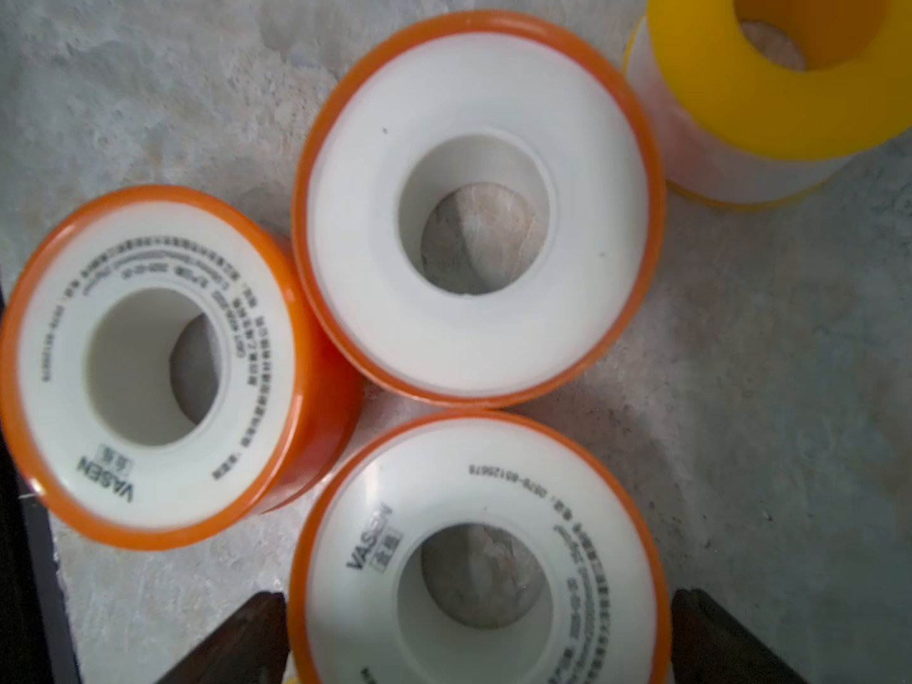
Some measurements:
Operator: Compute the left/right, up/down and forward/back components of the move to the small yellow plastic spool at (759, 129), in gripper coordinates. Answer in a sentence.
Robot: Using the gripper's own axes, the move from the fingertips to the small yellow plastic spool at (759, 129) is 55 millimeters to the right, 90 millimeters up and 32 millimeters forward.
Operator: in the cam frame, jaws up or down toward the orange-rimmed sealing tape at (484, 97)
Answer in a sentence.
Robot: In image space, the end effector points at the orange-rimmed sealing tape at (484, 97) after moving up.
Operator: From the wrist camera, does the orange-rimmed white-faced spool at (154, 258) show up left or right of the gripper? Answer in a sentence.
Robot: With the gripper as reference, the orange-rimmed white-faced spool at (154, 258) sits to the left.
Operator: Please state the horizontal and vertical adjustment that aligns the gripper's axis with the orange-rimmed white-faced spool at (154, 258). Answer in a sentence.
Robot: The in-plane displacement from the gripper axis to the orange-rimmed white-faced spool at (154, 258) amounts to 67 millimeters to the left and 68 millimeters up.
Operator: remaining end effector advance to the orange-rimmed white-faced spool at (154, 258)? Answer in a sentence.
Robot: The remaining forward travel before the fingers are even with the orange-rimmed white-faced spool at (154, 258) is 26 millimeters.
